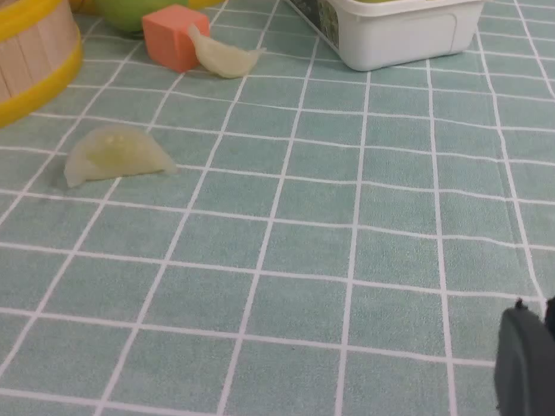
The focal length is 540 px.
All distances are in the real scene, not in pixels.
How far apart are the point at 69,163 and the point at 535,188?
0.926ft

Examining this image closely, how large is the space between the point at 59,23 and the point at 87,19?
10.8cm

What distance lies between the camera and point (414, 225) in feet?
1.005

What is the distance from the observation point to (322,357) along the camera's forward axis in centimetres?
24.3

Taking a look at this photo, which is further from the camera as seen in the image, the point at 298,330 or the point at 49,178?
the point at 49,178

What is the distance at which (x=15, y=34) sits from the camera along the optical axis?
1.201 ft

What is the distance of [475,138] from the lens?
14.57 inches

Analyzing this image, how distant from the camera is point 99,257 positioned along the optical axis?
0.959 ft

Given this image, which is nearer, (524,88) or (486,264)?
(486,264)

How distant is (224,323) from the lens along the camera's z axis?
25.8cm

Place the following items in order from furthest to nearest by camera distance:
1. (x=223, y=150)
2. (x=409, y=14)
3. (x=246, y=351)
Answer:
(x=409, y=14), (x=223, y=150), (x=246, y=351)

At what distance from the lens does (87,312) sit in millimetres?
266

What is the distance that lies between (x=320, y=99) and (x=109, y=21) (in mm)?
185

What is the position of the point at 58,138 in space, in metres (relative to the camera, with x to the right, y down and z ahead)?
(-0.143, -0.046, 0.371)

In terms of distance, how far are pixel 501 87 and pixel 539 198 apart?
5.37 inches

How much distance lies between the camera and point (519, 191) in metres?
0.326

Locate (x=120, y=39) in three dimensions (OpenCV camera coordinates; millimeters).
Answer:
(-133, -143, 478)

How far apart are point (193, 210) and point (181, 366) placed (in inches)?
4.05

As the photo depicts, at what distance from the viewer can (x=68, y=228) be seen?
30.9cm

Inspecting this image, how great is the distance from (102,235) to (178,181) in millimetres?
58

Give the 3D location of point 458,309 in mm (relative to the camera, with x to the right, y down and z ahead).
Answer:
(89, 50, 260)

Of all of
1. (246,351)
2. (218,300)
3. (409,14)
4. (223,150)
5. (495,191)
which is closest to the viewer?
(246,351)
